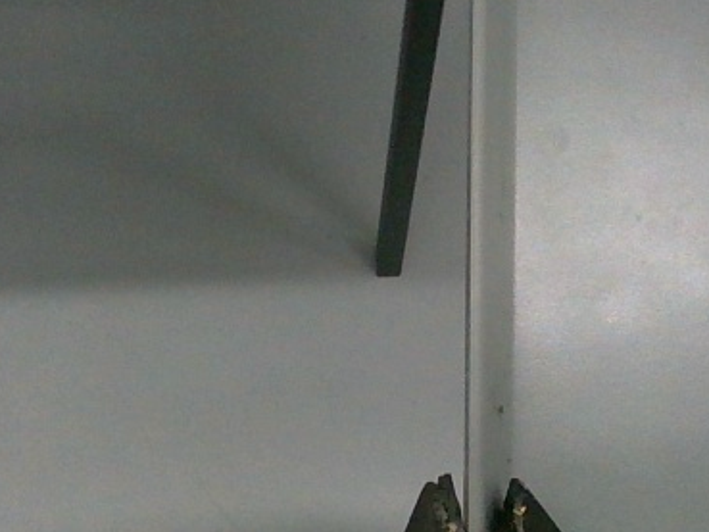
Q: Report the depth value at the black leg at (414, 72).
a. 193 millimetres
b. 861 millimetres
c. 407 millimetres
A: b
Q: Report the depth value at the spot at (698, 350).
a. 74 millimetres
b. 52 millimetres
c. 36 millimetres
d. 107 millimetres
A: d
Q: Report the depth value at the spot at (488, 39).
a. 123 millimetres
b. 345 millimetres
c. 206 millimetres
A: a
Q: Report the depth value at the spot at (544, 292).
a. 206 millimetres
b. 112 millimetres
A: b
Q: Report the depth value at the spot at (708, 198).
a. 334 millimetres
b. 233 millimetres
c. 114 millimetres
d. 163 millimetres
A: c
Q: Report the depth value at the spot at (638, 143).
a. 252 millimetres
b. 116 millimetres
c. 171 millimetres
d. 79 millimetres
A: b
